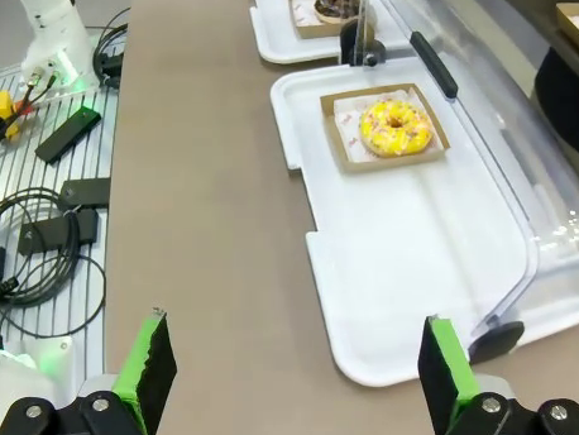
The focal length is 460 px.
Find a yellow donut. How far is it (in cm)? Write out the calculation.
Position in the image: (395, 130)
Edge pixels: (360, 128), (431, 128)
Size in the image = 431 − 360 = 71 px
Actual size ≈ 9.3 cm
Depth = focal length × actual size / size in the image = 460 × 9.3 / 71 = 60.3 cm
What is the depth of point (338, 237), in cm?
52.0
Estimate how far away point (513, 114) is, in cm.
36.6
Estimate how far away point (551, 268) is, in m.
0.300
